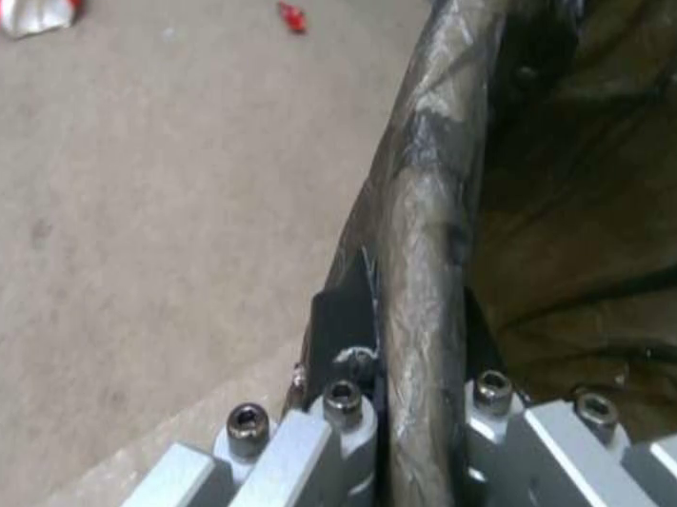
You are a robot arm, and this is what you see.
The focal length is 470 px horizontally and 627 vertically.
* **3D dist the spot at pixel (31, 83) to the spot at pixel (602, 1):** 83.4 centimetres.
* **lens-to-spot at pixel (31, 83) distance:** 74.7 centimetres.
* **d(the spot at pixel (362, 100), the spot at pixel (62, 360)):** 49.2 centimetres.
* **the spot at pixel (269, 0) to the spot at pixel (86, 42) straight line:** 32.3 centimetres.
* **the spot at pixel (602, 1) camera range:** 16.7 centimetres.
* **distance camera to the spot at pixel (362, 100):** 73.7 centimetres.
* **the spot at pixel (86, 42) z distance from camera:** 80.3 centimetres.
